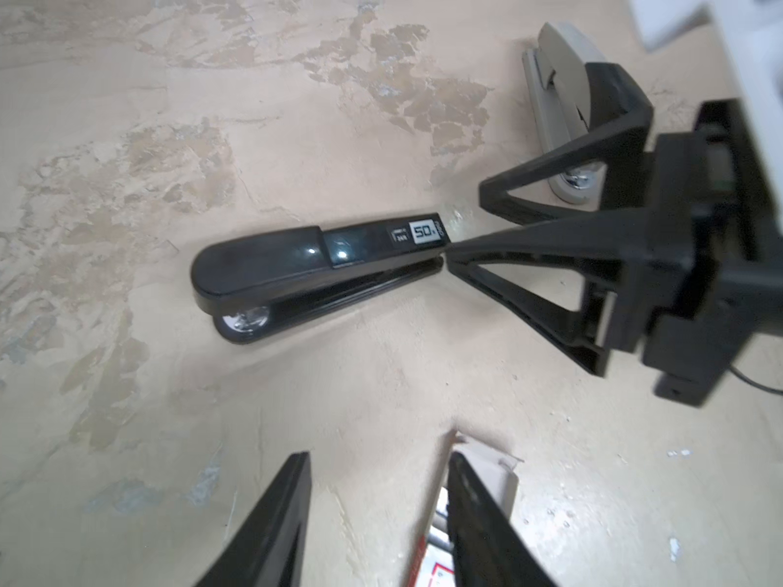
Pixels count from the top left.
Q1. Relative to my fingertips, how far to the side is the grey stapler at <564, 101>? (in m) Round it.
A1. 0.16 metres right

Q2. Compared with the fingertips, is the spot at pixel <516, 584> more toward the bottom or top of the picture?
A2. bottom

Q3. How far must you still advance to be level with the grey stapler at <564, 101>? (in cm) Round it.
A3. 25 centimetres

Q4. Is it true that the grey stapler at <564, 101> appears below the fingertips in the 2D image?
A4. no

